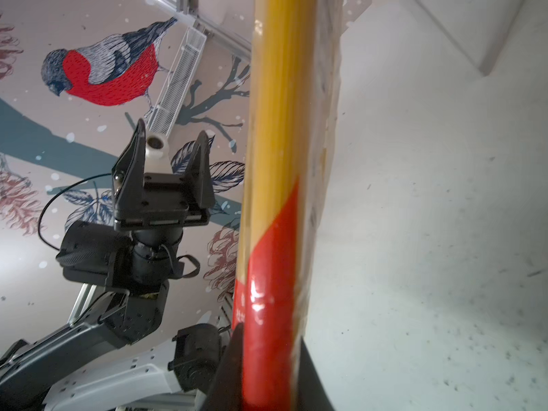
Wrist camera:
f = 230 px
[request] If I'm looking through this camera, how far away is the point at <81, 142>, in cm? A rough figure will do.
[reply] Estimated at 60 cm.
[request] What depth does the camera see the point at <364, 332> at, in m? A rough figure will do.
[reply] Maybe 0.27 m.
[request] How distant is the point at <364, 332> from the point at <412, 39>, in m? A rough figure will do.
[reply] Around 0.40 m, point to point.
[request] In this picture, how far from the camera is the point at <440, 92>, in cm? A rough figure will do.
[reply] The point at <440, 92> sits about 28 cm away.
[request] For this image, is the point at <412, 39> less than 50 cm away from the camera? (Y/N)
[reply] Y
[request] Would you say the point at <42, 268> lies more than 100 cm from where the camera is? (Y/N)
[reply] N
